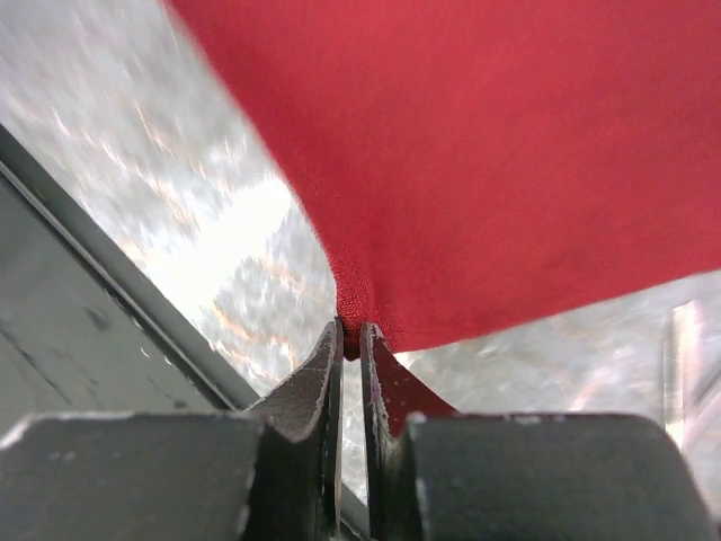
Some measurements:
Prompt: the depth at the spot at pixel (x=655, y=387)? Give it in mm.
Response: 278 millimetres

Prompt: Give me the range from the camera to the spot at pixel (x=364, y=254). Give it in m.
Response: 0.261 metres

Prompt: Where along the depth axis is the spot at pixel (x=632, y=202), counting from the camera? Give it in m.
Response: 0.259 metres

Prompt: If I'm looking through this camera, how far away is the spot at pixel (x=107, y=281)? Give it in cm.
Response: 27.3 centimetres

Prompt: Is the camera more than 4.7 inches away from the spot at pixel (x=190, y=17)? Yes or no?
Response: yes

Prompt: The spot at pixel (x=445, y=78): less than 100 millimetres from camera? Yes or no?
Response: no

